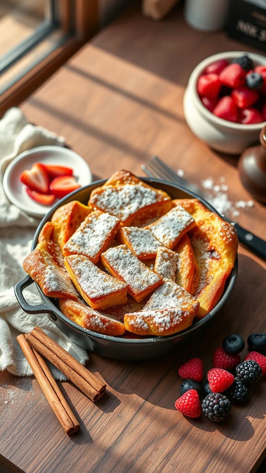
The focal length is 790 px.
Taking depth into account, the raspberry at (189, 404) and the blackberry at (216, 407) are 0.025 m apart.
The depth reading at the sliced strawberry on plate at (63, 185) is 0.856 m.
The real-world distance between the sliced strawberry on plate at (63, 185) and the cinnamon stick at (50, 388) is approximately 0.238 m.
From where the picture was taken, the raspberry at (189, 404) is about 0.696 m away.
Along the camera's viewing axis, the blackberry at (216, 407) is 0.686 m out.
